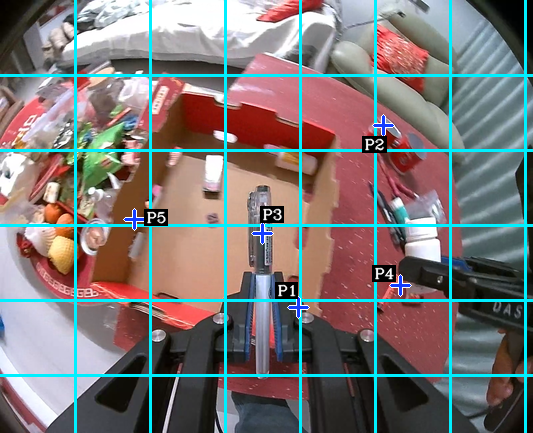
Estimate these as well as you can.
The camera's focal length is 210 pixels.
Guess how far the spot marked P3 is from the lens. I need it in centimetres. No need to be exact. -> 12 centimeters.
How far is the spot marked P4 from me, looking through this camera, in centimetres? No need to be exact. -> 32 centimeters.
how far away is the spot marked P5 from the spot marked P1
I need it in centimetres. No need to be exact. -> 24 centimeters.
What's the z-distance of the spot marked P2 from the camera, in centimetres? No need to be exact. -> 34 centimeters.
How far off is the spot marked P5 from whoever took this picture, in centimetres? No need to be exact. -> 24 centimeters.
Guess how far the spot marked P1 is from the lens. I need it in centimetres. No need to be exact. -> 9 centimeters.
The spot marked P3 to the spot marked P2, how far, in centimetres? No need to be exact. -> 41 centimeters.
